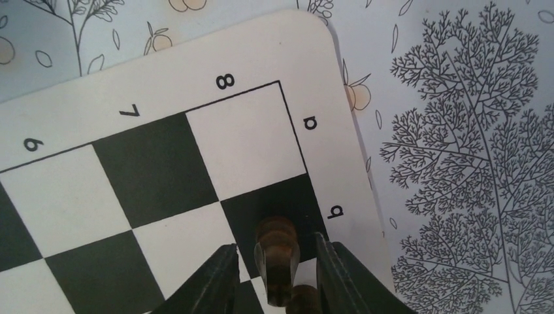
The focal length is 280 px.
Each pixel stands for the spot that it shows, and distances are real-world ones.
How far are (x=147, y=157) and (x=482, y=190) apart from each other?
0.139 metres

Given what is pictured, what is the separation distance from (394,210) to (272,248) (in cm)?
5.8

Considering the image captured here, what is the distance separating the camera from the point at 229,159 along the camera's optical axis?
0.108 metres

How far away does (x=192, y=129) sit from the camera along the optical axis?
0.345 ft

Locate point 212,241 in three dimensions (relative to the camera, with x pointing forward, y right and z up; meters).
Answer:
(0.115, -0.027, -0.034)

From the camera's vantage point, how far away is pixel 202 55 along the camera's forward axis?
0.330ft

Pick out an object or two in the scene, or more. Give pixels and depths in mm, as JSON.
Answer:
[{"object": "board", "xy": [157, 164], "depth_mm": 107}]

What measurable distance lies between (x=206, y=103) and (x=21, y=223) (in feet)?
0.283

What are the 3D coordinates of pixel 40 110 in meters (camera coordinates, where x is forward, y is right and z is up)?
(0.100, -0.086, 0.018)

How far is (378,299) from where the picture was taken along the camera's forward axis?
5.7 centimetres

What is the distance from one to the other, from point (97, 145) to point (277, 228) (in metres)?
0.075

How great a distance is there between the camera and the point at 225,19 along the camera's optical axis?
3.93 inches

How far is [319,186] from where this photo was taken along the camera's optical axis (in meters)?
0.113

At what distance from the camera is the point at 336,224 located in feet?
0.383

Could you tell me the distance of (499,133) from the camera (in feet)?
0.378
